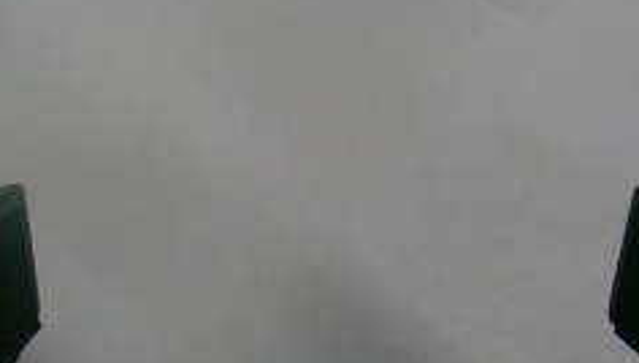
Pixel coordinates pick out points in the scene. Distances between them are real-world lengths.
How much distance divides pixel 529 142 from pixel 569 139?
0.038 ft

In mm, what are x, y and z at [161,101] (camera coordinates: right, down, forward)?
(-46, -23, 169)

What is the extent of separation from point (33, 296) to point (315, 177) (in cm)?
8.9

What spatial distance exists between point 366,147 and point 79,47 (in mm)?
92

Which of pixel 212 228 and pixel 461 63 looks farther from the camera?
pixel 461 63

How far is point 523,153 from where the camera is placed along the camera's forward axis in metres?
0.169

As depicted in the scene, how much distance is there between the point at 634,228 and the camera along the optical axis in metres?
0.092

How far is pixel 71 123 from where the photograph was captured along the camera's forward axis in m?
0.164

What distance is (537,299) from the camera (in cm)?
15.4

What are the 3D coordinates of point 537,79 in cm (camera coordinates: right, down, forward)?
(6.4, -3.0, 17.9)

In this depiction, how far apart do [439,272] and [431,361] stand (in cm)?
2.3

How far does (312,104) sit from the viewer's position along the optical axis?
17.2 cm

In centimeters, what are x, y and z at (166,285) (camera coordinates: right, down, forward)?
(-3.9, 2.7, 14.8)

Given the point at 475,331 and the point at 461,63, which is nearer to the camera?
the point at 475,331

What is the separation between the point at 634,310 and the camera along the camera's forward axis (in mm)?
93

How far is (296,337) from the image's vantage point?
14.6 cm

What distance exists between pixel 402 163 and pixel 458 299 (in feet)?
0.128

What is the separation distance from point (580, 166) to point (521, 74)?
0.032 m

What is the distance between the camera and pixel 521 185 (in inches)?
6.52

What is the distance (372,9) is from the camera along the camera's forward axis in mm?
186

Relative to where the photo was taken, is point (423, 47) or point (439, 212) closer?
point (439, 212)
